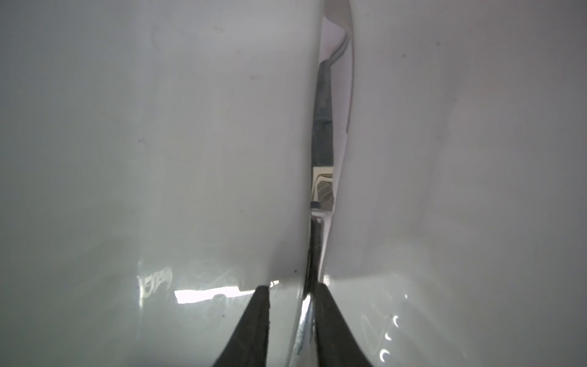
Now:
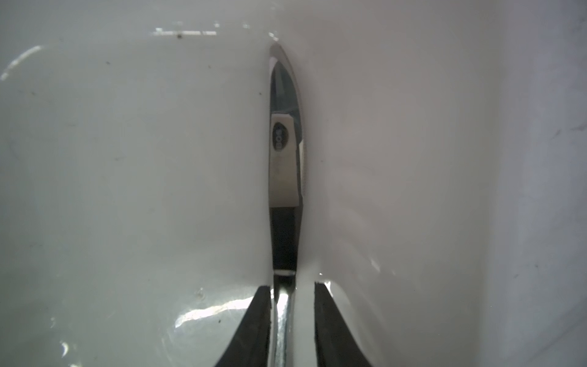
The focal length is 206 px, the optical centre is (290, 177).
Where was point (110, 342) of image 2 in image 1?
[175, 269]
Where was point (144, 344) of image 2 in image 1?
[207, 279]
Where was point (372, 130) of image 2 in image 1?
[486, 124]
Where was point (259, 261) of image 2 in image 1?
[344, 224]
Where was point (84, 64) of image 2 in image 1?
out of view
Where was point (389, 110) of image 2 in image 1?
[507, 109]
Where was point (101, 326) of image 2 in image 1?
[172, 249]
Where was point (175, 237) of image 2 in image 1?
[277, 176]
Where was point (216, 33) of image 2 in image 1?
out of view
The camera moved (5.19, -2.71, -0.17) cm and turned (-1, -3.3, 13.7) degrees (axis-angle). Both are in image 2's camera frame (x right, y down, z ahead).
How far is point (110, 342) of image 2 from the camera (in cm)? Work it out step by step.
Same point in image 1: (175, 269)
Lens distortion: small, but non-square pixels can throw off triangulation
Depth ≈ 10.2 cm
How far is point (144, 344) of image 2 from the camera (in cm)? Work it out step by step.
Same point in image 1: (207, 279)
Lens distortion: small, but non-square pixels can throw off triangulation
Depth ≈ 10.4 cm
